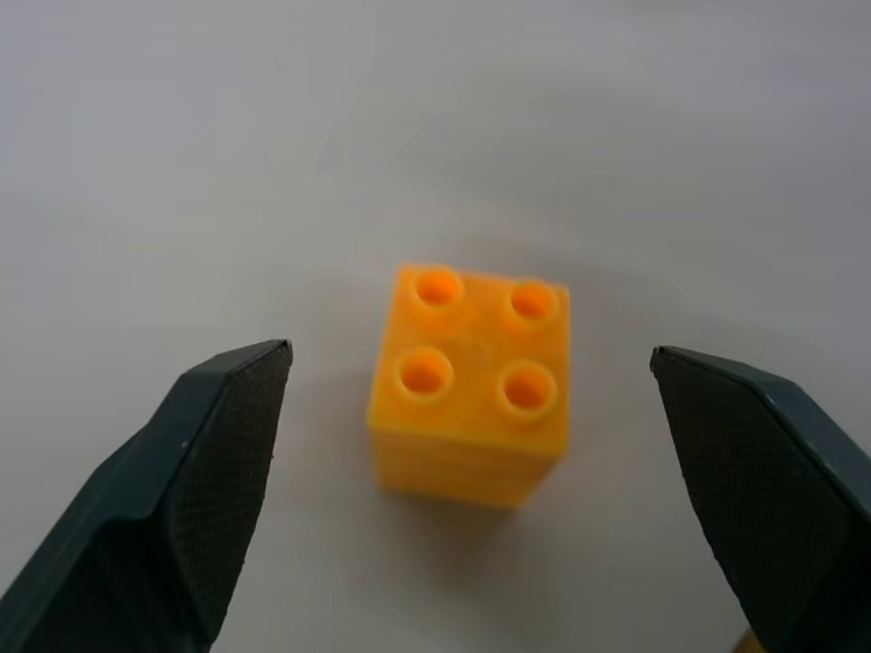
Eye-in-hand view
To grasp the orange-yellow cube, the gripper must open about 1.3 inches.
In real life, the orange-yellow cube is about 1.8 inches long.
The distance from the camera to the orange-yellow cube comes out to 3.6 inches.
